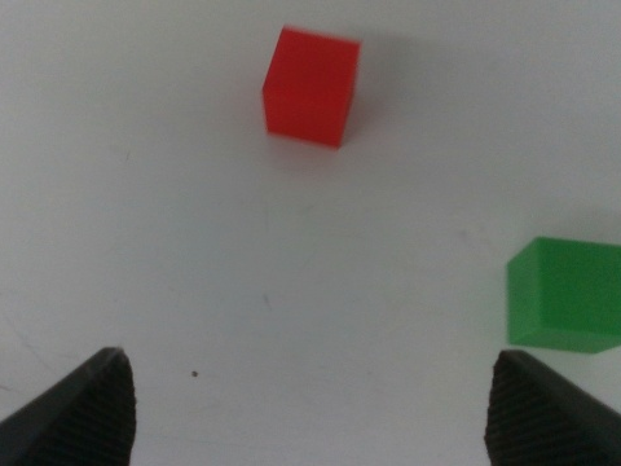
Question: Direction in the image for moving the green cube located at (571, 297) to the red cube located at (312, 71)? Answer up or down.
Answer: up

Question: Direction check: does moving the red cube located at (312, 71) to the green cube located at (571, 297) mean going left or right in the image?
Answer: right

